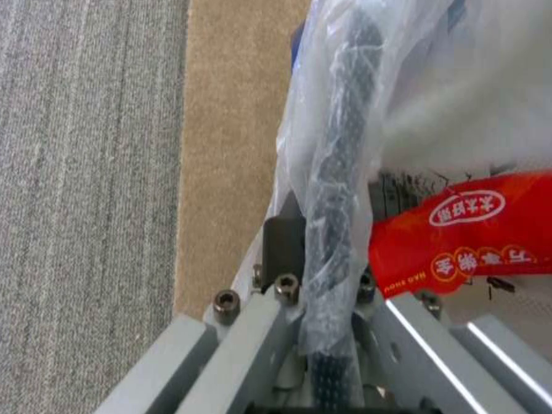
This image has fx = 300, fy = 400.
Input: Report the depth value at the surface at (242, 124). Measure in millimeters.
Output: 497 millimeters
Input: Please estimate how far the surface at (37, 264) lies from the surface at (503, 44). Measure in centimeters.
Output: 54.4 centimeters
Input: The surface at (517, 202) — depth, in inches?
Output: 7.7 inches
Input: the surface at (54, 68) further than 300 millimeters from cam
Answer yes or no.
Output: Yes
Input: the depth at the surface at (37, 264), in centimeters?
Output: 42.1 centimeters
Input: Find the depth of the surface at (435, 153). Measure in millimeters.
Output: 234 millimeters
